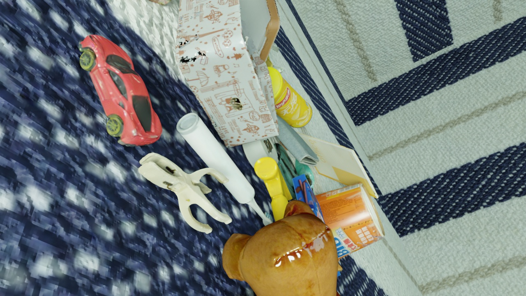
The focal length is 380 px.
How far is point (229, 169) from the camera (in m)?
0.444
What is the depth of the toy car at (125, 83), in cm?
32.9
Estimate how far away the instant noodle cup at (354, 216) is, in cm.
78.9
